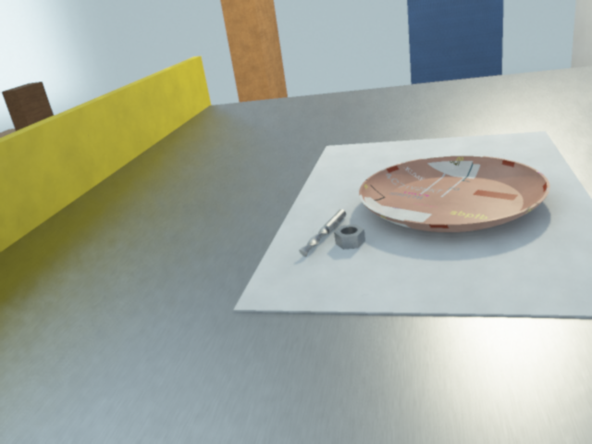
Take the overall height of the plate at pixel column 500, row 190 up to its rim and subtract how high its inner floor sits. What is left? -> 1.9 centimetres
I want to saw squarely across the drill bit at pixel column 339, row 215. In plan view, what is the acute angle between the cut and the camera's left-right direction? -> 32°
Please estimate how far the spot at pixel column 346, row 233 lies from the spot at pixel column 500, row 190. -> 18.8 centimetres
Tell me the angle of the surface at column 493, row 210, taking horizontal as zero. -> 0°
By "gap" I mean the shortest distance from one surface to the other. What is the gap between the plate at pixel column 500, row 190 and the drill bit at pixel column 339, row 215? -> 2.1 centimetres
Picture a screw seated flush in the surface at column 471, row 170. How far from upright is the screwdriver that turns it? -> 34°
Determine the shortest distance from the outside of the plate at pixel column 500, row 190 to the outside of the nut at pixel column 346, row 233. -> 2.3 centimetres
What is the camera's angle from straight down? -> 66°
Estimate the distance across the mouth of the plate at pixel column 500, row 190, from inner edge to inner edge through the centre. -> 18.8 centimetres
